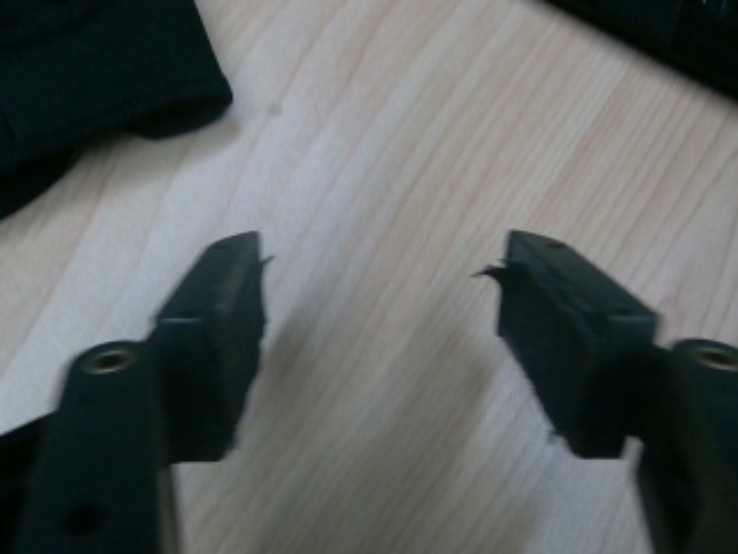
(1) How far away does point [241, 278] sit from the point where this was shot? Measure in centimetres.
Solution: 8.3 cm
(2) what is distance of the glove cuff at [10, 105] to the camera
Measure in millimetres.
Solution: 119 mm
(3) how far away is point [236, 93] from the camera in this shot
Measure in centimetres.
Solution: 14.0 cm
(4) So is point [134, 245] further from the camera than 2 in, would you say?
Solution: yes
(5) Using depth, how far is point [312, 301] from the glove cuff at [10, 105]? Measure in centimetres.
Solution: 8.9 cm
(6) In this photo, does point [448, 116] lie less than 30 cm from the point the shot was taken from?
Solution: yes
